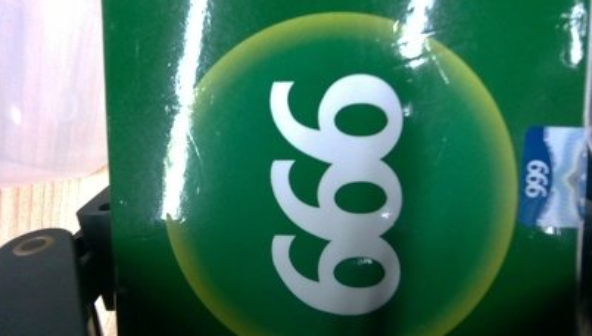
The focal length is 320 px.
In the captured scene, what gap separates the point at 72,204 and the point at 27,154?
0.03m

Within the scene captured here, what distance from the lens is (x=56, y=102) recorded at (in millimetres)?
132

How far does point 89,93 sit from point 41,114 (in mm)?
22

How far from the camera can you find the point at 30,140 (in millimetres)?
133

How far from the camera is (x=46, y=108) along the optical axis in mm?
132

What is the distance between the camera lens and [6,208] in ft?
0.45

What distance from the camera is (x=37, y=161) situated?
0.13m

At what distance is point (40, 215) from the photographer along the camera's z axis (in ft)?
0.44

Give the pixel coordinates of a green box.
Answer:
[343, 171]

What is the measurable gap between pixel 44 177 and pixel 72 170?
0.042ft

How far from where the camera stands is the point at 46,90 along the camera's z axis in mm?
132

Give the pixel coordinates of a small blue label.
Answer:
[554, 176]

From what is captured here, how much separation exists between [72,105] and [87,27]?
3.2cm

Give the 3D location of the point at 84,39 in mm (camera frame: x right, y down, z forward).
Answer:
(-85, -52, 129)

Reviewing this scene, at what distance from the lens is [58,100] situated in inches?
5.18

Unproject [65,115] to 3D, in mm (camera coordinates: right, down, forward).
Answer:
(-94, -21, 132)
